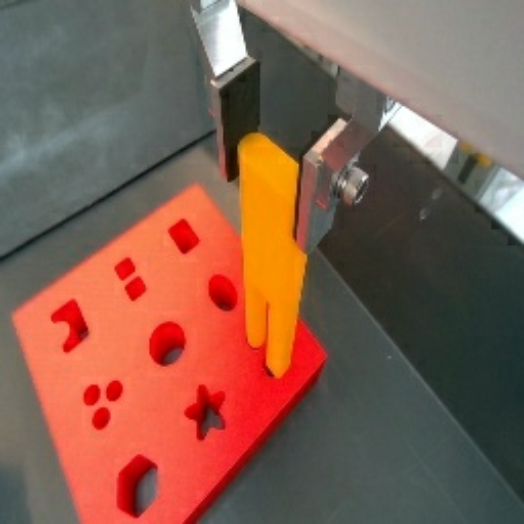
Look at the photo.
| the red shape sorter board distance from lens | 294 millimeters |
